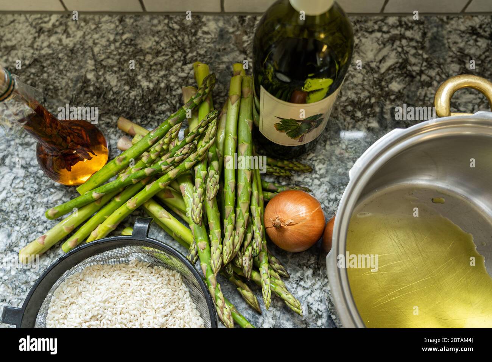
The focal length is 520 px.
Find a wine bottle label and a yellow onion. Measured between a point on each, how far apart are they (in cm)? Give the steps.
Wine bottle label: at (293, 119), depth ~ 52.2 cm
Yellow onion: at (294, 220), depth ~ 55.9 cm
Offset in the image plane ~ 10.4 cm
Depth offset = 55.9 - 52.2 = 3.7 cm
Distance = sqrt(offset in the image plane**2 + depth offset**2) = sqrt(10.4**2 + 3.7**2) = 11.0 cm
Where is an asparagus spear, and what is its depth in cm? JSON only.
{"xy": [231, 167], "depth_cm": 58.2}
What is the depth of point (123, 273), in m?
0.578
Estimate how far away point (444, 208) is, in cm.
63.0
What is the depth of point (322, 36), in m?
0.478
